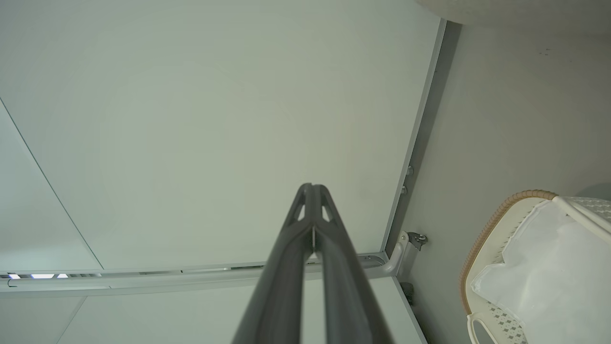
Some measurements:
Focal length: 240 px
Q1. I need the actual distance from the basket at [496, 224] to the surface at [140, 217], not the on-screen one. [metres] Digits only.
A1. 0.994

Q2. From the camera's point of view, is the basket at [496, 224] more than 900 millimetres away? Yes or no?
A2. No.

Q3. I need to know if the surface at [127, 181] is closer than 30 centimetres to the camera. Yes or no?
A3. No.

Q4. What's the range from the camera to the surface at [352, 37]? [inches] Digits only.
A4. 23.3

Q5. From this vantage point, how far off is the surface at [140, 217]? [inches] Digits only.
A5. 31.8

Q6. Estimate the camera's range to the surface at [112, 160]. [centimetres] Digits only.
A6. 69.2

